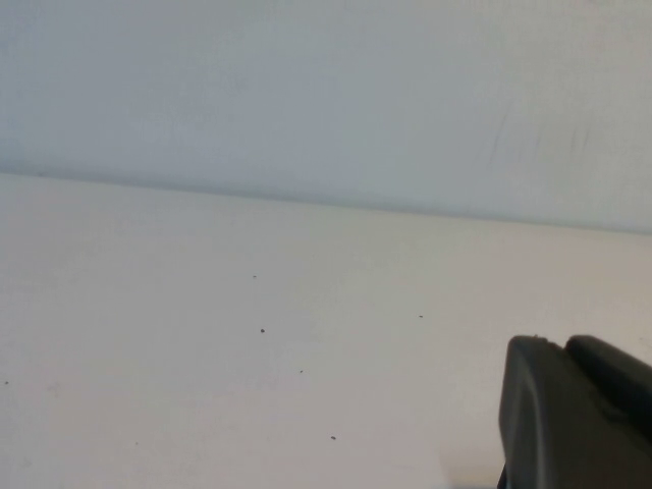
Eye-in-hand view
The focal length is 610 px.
- From the camera, how far is the spot at pixel [19, 79] (mm)? Number only.
= 618
- Assess if the spot at pixel [23, 165] is at a larger distance from the camera than the spot at pixel [576, 416].
= yes
- Quick one: depth of the spot at pixel [589, 429] (mm)? Number only.
= 79
- distance the spot at pixel [19, 79] and the spot at pixel [23, 165]
Answer in mm. Number only.
= 92
- Say how far the spot at pixel [61, 56] is from the spot at pixel [589, 429]. Answer in mm. Number only.
= 642
- So how far away from us is the spot at pixel [558, 317] in this picture (mm)? Number only.
= 515
- Do you think the spot at pixel [61, 56] or the spot at pixel [291, 462] is closer to the camera?
= spot at pixel [291, 462]
- Roughly how far is the spot at pixel [291, 462] from the spot at pixel [558, 317] in the actual scene (mm)? Number only.
= 293
